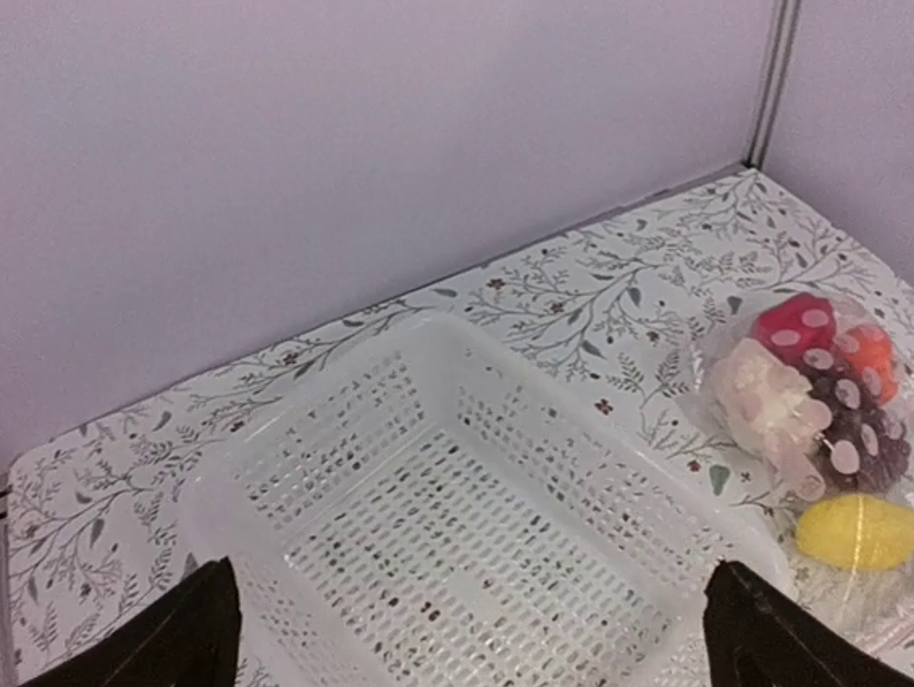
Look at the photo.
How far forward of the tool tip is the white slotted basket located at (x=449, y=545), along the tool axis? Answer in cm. approx. 23.2 cm
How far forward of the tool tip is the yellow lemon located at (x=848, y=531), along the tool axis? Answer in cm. approx. 17.4 cm
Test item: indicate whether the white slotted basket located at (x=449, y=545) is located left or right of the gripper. left
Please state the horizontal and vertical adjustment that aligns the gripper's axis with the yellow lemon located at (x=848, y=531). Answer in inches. 11.5 in to the right, then 8.1 in down
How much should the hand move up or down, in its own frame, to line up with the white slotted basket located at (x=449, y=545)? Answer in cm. 24.9 cm down
